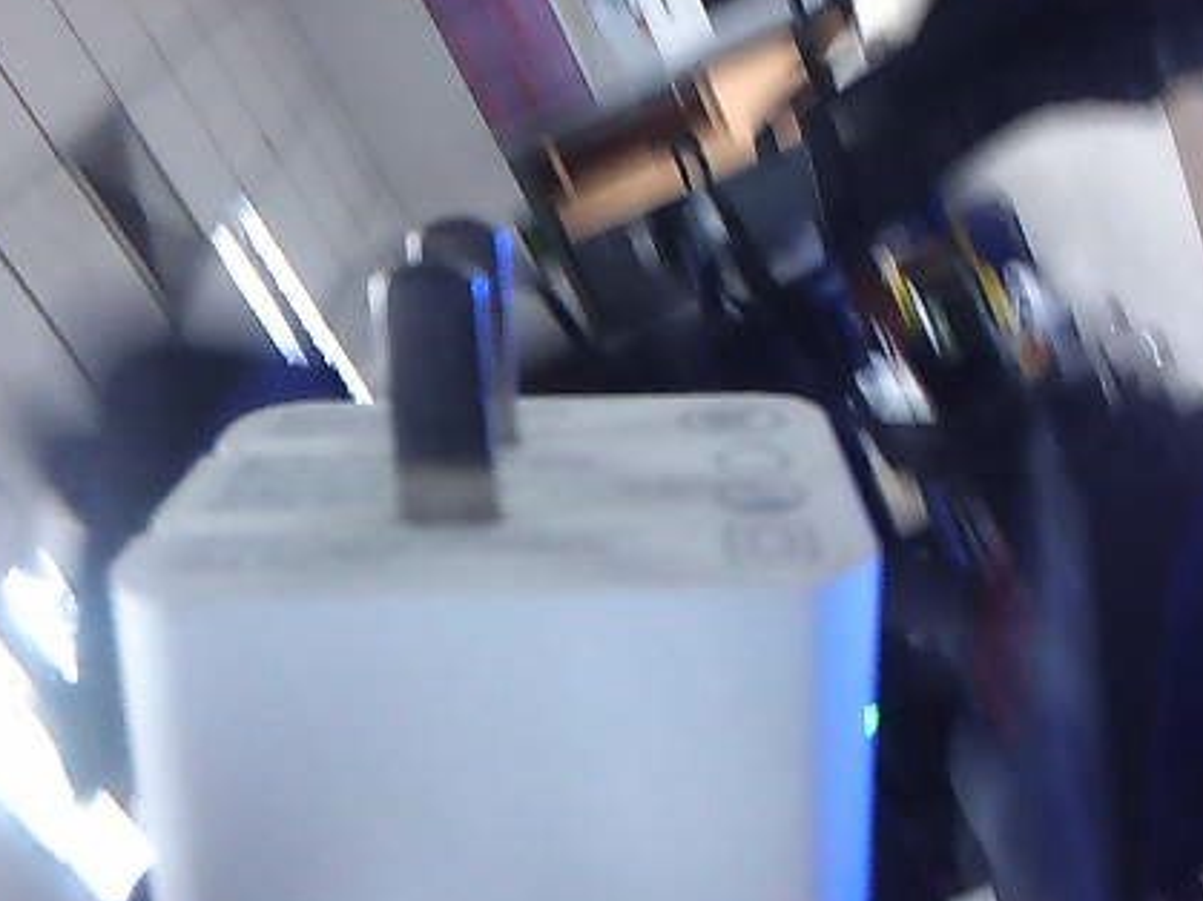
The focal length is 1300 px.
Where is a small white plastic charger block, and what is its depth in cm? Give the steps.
Position in the image: (541, 756)
Edge pixels: (127, 698), (871, 698)
Size in the image = 871 − 127 = 744 px
True size ≈ 4.5 cm
Distance = focal length × true size / size in the image = 1300 × 4.5 / 744 = 7.9 cm
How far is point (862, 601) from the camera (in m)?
0.08
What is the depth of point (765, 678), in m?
0.08
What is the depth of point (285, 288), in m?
4.53
